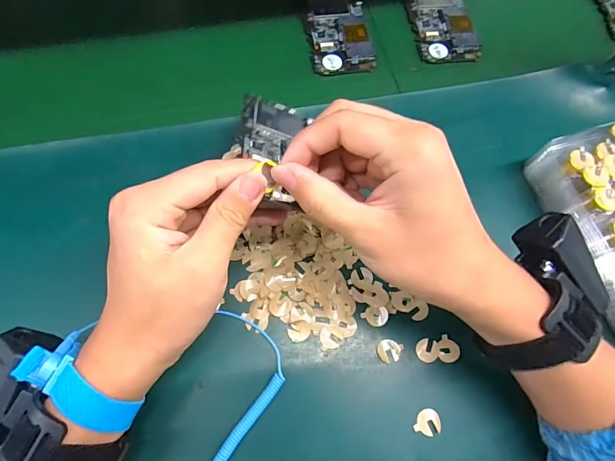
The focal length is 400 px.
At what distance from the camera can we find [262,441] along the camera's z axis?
0.28 meters

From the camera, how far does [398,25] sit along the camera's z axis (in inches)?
17.14

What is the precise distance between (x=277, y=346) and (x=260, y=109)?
186 mm

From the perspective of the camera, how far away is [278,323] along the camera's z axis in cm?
30.5

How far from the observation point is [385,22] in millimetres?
436

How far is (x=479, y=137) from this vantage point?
38.2 cm

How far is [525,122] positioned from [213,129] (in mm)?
297

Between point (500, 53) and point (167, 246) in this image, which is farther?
point (500, 53)

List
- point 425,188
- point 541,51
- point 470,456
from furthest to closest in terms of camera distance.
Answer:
point 541,51 > point 470,456 > point 425,188

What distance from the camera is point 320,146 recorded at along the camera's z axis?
222 mm

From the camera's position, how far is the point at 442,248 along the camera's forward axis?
0.21 m

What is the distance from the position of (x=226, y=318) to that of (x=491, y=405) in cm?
20.8

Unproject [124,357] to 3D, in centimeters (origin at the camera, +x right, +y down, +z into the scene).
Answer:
(-9.9, 6.9, 20.9)

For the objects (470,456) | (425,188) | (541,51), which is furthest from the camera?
(541,51)

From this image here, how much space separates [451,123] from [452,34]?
0.384ft

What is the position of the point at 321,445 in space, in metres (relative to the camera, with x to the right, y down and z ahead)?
(0.010, 0.153, 0.281)

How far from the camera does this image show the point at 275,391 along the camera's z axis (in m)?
0.28

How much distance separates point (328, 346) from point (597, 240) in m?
0.22

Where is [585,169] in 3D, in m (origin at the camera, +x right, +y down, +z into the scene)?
(0.220, -0.049, 0.324)

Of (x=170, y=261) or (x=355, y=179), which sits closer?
(x=170, y=261)

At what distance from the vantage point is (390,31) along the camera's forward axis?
43.3 centimetres

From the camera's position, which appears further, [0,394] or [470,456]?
[470,456]

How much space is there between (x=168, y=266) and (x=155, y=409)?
13.8cm
